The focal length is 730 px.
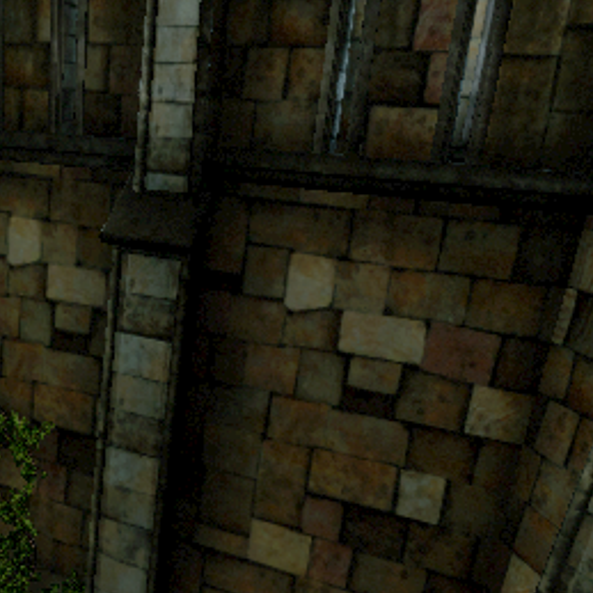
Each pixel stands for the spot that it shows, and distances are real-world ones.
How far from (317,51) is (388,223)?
5.15ft

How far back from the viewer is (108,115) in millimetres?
7088

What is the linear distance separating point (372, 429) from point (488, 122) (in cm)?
270

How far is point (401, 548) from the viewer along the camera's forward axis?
6786mm

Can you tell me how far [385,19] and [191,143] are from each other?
183cm

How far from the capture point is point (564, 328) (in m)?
6.26

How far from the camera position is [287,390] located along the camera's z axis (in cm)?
691

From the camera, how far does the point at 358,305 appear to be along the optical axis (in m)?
6.70

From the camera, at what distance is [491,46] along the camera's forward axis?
625cm

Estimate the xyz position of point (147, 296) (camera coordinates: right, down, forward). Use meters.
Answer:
(-1.37, 0.01, 6.55)

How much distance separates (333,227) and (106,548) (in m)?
3.79

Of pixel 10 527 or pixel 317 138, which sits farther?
pixel 10 527

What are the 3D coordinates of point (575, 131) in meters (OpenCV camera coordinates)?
(2.02, -1.21, 6.24)

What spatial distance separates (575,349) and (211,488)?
343cm

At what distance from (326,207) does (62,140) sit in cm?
264

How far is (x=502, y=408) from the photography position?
6509 mm

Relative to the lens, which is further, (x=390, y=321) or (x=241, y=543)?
(x=241, y=543)

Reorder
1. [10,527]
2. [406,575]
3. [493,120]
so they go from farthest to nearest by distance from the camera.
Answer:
[10,527]
[406,575]
[493,120]

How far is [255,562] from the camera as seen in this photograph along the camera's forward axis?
7.12 m

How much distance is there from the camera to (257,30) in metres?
6.63

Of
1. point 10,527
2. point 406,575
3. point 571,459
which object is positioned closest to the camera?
point 571,459

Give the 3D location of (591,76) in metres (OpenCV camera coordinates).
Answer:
(2.09, -1.59, 6.15)

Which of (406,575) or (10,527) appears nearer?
(406,575)
